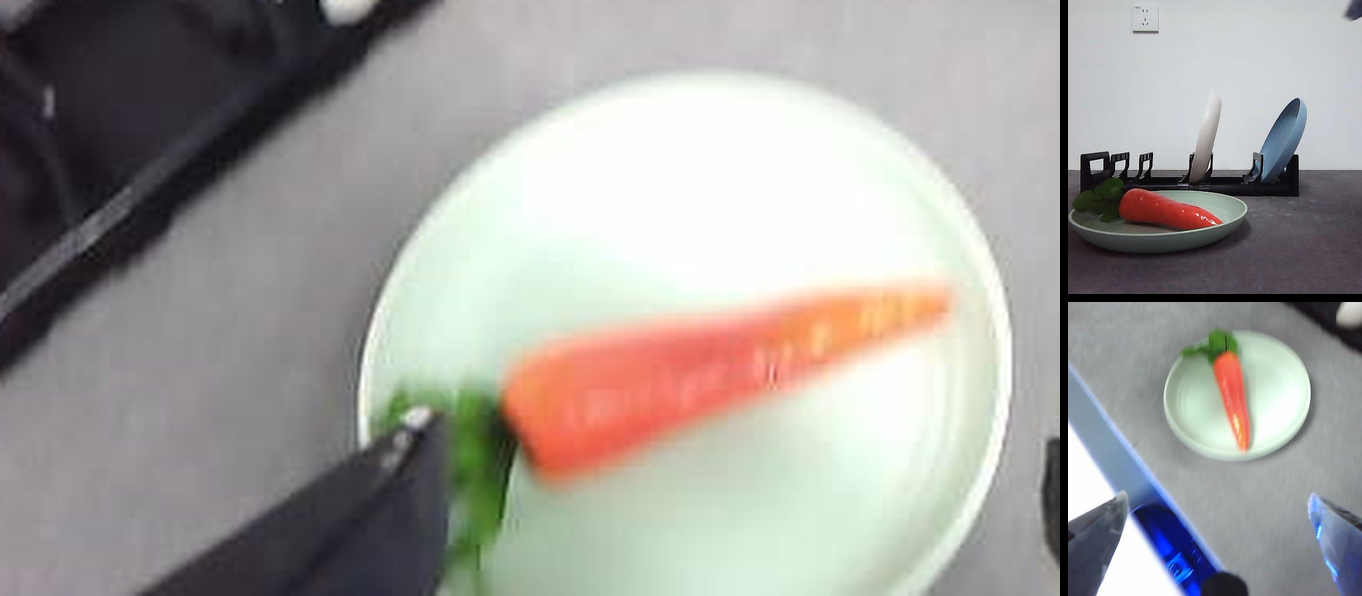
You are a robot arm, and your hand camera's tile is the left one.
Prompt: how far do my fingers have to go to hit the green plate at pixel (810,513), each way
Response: Right by 18 millimeters, down by 186 millimeters, forward by 265 millimeters

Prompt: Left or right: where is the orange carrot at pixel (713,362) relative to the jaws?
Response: Left

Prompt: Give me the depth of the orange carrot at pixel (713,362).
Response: 452 millimeters

